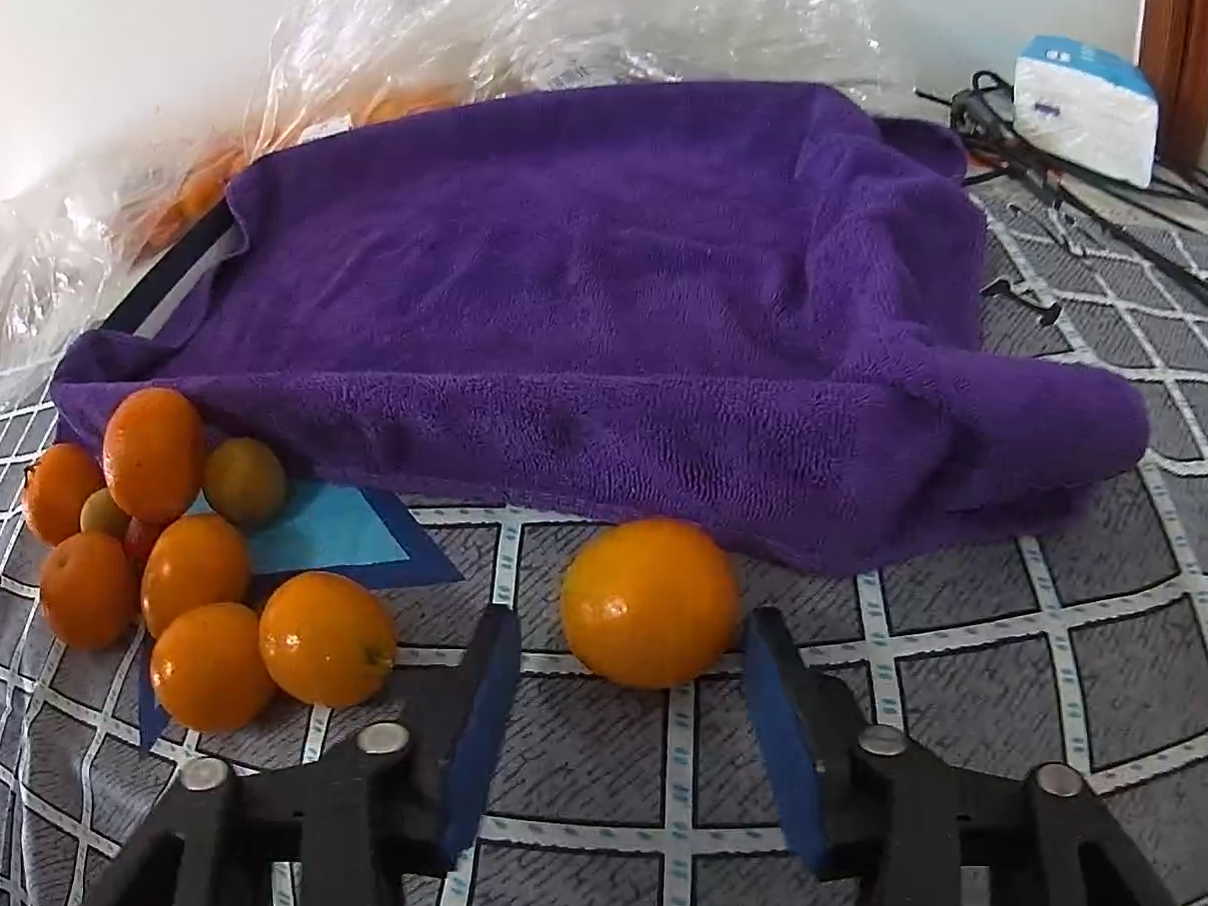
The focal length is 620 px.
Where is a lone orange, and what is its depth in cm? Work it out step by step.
Pixel: (649, 600)
Edges: (558, 615), (740, 595)
Size in the image = √((740 - 558)² + (615 - 595)²) = 183 px
Physical size ≈ 3.5 cm
Distance = focal length · physical size / size in the image = 620 · 3.5 / 183 = 11.9 cm
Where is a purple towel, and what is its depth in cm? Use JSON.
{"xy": [599, 294], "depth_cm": 19.7}
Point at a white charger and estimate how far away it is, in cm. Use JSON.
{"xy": [1084, 106], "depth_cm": 22.1}
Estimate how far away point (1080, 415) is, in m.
0.101
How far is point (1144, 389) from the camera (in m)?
0.144
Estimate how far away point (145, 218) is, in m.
0.284
